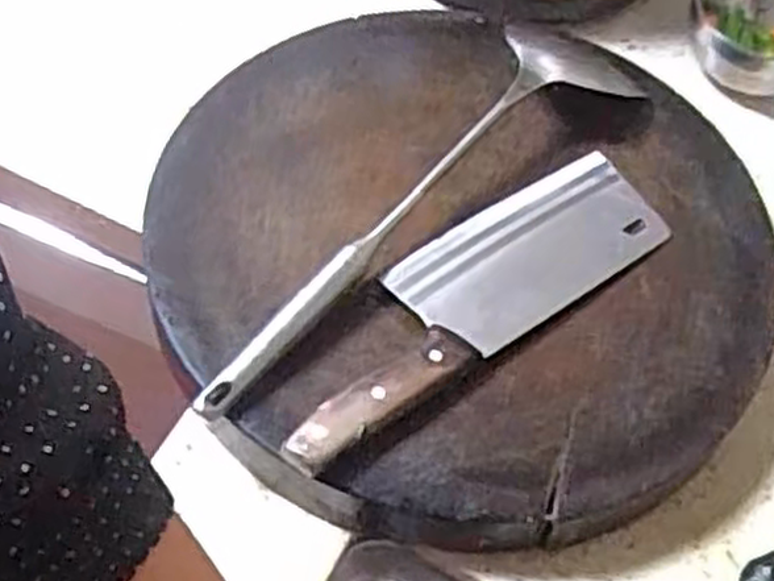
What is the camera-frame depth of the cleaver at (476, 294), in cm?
55.9
